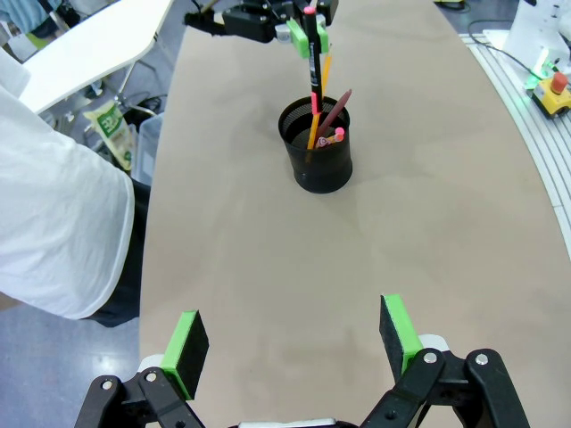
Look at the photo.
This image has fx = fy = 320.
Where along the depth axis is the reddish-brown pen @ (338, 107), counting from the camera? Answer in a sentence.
Measured from the camera, the reddish-brown pen @ (338, 107) is 330 mm away.
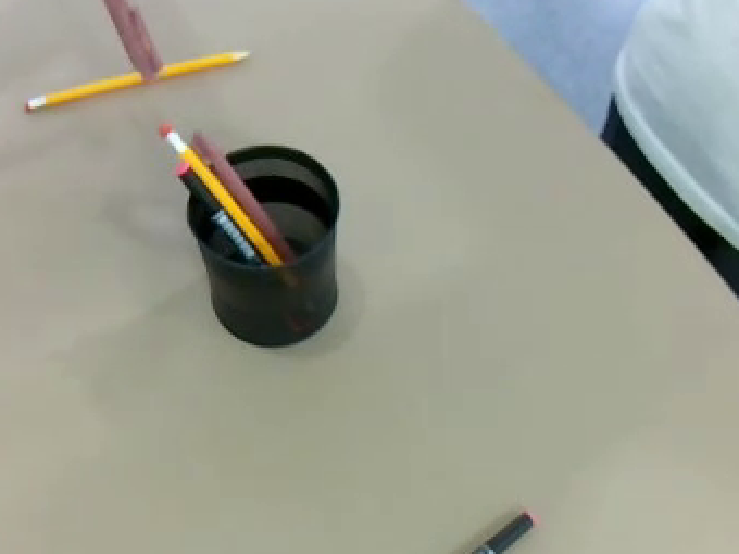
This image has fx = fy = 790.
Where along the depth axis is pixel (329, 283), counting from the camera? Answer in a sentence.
Measured from the camera, pixel (329, 283) is 468 mm away.
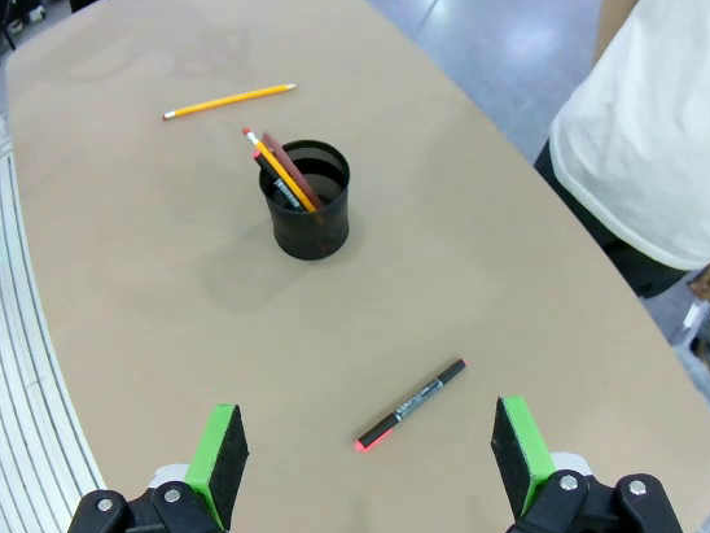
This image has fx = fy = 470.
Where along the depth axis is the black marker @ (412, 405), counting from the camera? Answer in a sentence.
Measured from the camera, the black marker @ (412, 405) is 423 mm away.
